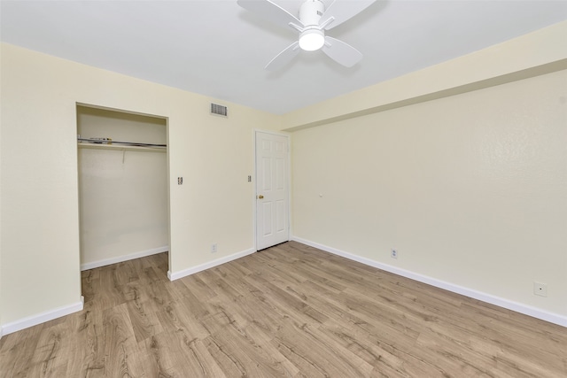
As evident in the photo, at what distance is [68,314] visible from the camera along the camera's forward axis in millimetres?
2104

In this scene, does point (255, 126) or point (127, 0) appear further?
point (255, 126)

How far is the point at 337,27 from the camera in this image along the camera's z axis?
168 centimetres

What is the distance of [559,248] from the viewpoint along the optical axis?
6.27 feet

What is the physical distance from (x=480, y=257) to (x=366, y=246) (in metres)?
1.29

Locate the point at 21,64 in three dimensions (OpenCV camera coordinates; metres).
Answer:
(-2.37, -1.13, 1.88)

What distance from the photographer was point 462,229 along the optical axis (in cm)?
238

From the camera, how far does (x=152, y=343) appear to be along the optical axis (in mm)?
1745

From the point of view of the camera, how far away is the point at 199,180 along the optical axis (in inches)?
119

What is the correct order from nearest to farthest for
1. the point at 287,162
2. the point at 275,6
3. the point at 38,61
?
the point at 275,6, the point at 38,61, the point at 287,162

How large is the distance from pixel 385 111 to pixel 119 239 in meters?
4.49

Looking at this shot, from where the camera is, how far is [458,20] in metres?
1.63

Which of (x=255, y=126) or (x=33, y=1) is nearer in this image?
(x=33, y=1)

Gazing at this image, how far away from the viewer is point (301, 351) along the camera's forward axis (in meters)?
1.66

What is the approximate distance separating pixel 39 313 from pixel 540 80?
17.1 feet

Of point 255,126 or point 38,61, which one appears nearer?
point 38,61

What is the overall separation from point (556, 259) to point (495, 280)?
0.50 m

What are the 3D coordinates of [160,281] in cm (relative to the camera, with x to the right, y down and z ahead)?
(-163, 123, 278)

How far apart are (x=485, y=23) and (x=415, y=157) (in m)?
1.37

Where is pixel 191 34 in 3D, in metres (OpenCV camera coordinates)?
(-0.77, -1.29, 1.74)

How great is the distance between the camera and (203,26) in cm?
165

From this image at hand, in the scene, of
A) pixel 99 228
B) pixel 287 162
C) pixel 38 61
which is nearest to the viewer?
pixel 38 61

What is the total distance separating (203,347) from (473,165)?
322cm
